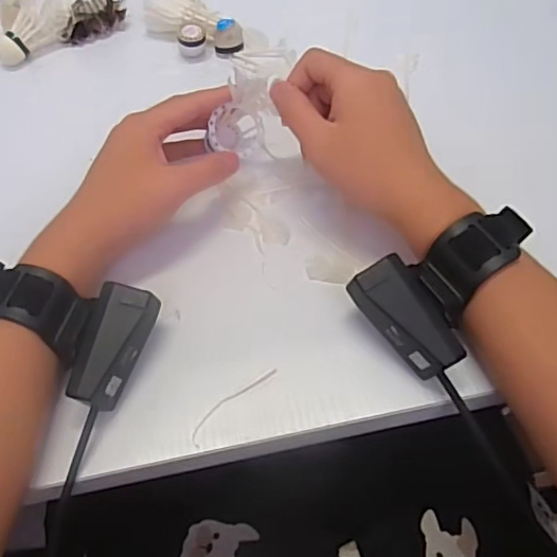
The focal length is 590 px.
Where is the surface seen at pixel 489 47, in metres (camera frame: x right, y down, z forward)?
(0.213, -0.236, 0.602)

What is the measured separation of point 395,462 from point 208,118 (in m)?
0.291

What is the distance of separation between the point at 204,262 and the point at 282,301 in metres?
0.061

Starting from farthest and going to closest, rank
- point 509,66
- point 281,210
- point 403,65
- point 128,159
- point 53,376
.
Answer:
point 509,66
point 403,65
point 281,210
point 128,159
point 53,376

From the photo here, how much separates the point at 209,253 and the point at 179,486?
7.23 inches

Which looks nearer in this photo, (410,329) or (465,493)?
(410,329)

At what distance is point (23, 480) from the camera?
31.6cm

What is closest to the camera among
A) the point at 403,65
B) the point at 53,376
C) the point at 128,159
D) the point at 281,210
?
the point at 53,376

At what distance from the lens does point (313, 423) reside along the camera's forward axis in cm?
34.8

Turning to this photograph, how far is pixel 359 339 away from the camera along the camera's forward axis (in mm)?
372

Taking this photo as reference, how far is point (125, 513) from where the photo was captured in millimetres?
466

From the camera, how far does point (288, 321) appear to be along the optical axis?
384 millimetres

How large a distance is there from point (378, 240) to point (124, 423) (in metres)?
0.201

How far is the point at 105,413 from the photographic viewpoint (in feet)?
1.147

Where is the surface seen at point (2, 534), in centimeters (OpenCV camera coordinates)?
(-13.9, 12.8, 30.1)

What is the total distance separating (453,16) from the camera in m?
0.596

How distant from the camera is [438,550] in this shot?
0.443m

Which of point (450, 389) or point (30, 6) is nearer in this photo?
point (450, 389)

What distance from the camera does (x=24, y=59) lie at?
1.735 ft

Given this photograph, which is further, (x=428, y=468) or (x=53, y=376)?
(x=428, y=468)

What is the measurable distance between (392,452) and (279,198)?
0.211 m

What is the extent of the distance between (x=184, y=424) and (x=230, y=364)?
4.5 cm

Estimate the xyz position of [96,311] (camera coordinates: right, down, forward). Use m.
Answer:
(-0.107, 0.019, 0.344)
